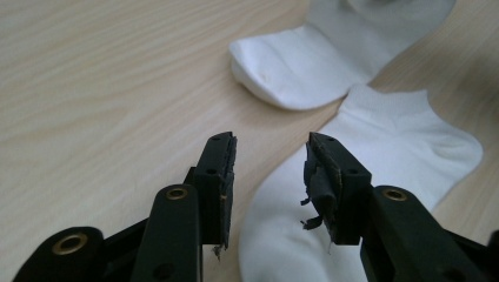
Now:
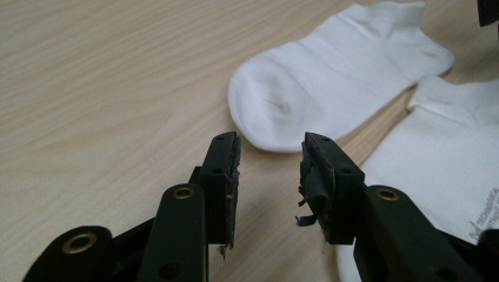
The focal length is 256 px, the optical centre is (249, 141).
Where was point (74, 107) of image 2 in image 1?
[32, 103]
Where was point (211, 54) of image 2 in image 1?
[170, 54]
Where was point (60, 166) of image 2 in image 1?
[16, 159]
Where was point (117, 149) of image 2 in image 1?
[73, 143]
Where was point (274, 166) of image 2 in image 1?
hidden
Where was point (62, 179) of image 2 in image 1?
[18, 171]
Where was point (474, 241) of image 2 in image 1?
hidden
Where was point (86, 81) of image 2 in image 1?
[45, 79]
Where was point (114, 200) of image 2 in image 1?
[69, 190]
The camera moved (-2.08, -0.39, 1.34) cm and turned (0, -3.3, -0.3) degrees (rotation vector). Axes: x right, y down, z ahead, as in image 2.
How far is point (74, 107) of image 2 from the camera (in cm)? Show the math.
Match in image 1: (32, 103)
Lens distortion: small
With the camera's turn undone = (32, 103) rotated by (0, 3.3, 0.3) degrees = (56, 104)
Disparity in x = 56 - 74 = -18 px
Pixels from centre = 56 - 249 = -193 px
Depth = (focal length · move right - pixels from centre · move ahead) / disparity = (256 · (-2.08) - (-193) · 1.34) / (-18) = (-532.48 - (-258.62)) / (-18) = -273.86 / (-18) = 15.2 cm
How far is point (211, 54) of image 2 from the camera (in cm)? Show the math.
Match in image 1: (170, 54)
Lens distortion: small
With the camera's turn undone = (170, 54) rotated by (0, 3.3, 0.3) degrees = (186, 55)
Disparity in x = 186 - 211 = -25 px
Pixels from centre = 186 - 249 = -63 px
Depth = (focal length · move right - pixels from centre · move ahead) / disparity = (256 · (-2.08) - (-63) · 1.34) / (-25) = (-532.48 - (-84.42)) / (-25) = -448.06 / (-25) = 17.9 cm
